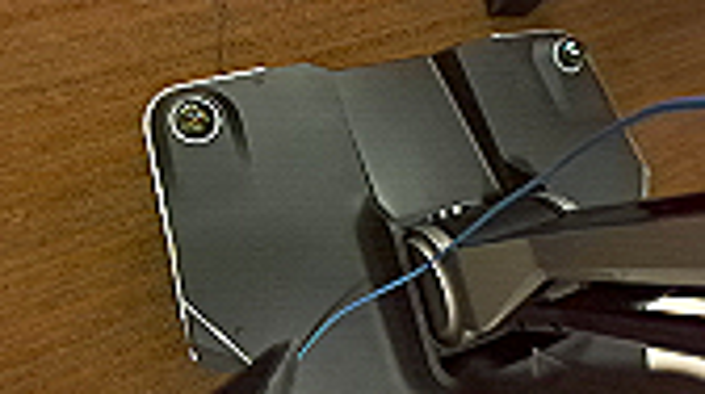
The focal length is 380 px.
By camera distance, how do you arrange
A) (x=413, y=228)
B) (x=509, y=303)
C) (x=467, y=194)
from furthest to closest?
(x=467, y=194) → (x=413, y=228) → (x=509, y=303)

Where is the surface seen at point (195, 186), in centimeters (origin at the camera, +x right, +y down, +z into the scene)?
(-16.9, -1.1, 40.9)

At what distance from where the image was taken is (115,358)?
2.010ft

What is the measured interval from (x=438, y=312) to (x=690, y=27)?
47.67 inches

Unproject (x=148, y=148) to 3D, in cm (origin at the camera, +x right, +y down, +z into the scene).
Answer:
(-21.8, -5.2, 40.8)

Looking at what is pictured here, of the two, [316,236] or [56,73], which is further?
[56,73]

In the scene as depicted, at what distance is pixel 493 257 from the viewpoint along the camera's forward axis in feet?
1.001

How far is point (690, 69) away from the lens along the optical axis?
39.52 inches

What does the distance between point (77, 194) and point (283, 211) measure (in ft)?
1.449

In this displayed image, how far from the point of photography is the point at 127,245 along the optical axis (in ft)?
2.120

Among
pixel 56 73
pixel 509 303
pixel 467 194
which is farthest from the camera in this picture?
pixel 56 73

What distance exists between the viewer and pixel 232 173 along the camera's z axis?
42.1 centimetres

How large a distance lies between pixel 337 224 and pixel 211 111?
19.0cm

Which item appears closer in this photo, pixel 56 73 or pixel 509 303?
pixel 509 303

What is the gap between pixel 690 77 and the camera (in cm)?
100.2

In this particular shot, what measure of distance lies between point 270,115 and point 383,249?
204mm

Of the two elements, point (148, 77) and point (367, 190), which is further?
point (148, 77)

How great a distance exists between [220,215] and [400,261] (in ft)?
0.648

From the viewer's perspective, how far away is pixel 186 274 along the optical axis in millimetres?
388

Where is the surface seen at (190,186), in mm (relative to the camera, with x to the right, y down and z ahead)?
(-173, -11, 409)

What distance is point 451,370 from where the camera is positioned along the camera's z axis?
39.1 cm

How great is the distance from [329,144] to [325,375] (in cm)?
25.2

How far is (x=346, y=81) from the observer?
511mm
